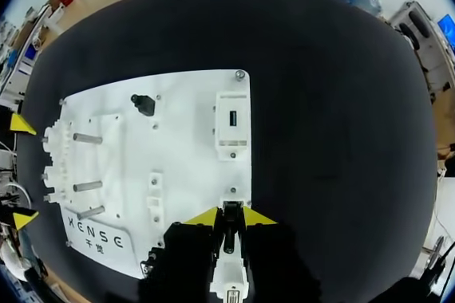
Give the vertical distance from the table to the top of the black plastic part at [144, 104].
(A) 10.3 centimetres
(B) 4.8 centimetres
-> B
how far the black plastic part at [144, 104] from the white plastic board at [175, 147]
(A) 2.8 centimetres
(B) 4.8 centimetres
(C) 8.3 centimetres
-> B
